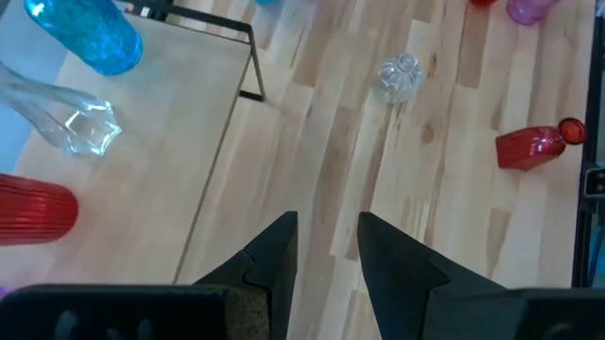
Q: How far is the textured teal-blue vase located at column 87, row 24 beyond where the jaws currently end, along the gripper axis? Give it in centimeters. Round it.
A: 20cm from the fingertips.
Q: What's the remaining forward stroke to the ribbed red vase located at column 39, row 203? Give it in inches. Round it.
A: That'd be 6in.
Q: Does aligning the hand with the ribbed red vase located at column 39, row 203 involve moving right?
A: No
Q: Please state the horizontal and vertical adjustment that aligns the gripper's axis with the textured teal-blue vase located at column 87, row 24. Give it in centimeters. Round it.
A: To center the textured teal-blue vase located at column 87, row 24 on the tool axis, the gripper moves 20cm to the left and 9cm up.
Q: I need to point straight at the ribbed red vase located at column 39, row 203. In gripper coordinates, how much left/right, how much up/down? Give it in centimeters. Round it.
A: To center the ribbed red vase located at column 39, row 203 on the tool axis, the gripper moves 24cm to the left and 6cm down.
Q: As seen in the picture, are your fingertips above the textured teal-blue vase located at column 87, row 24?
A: No.
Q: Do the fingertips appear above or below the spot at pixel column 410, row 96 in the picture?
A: In the picture, the fingertips are below the spot at pixel column 410, row 96.
